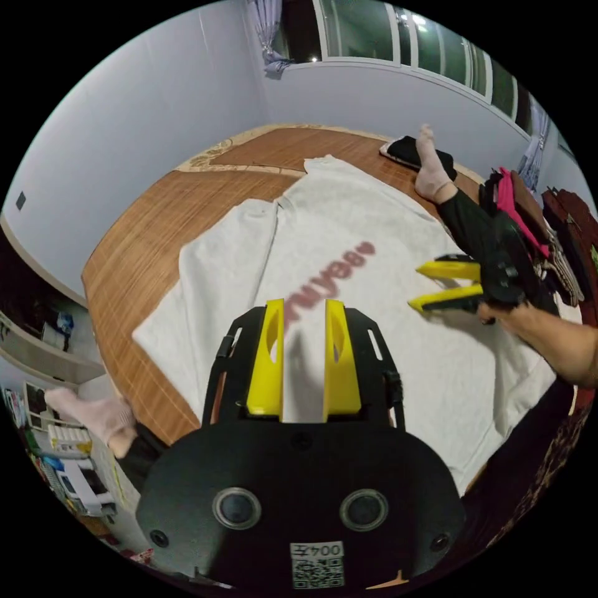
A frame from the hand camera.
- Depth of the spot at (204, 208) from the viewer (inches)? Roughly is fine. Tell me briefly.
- From where the picture was taken, the spot at (204, 208) is about 19 in away.
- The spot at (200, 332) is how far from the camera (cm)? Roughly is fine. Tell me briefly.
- The distance from the camera to the spot at (200, 332) is 31 cm.
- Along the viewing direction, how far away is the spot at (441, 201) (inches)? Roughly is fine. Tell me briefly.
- Measured from the camera, the spot at (441, 201) is 15 in away.
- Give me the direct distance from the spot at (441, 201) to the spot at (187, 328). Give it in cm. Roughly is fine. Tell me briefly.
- The estimated distance from the spot at (187, 328) to the spot at (441, 201) is 77 cm.
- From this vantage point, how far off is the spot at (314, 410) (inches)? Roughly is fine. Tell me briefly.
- The spot at (314, 410) appears at a camera distance of 10 in.
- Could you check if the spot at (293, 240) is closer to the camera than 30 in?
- Yes
